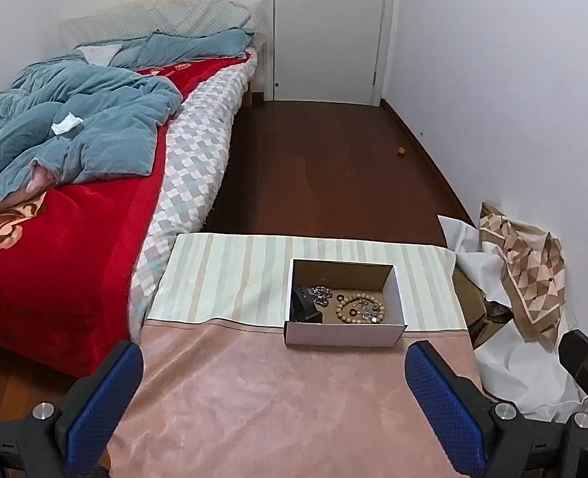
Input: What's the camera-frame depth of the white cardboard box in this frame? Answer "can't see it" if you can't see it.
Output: About 46.2 centimeters
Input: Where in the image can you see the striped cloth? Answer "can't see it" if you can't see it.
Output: column 228, row 276
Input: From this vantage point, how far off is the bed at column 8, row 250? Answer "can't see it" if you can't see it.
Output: About 50.2 centimeters
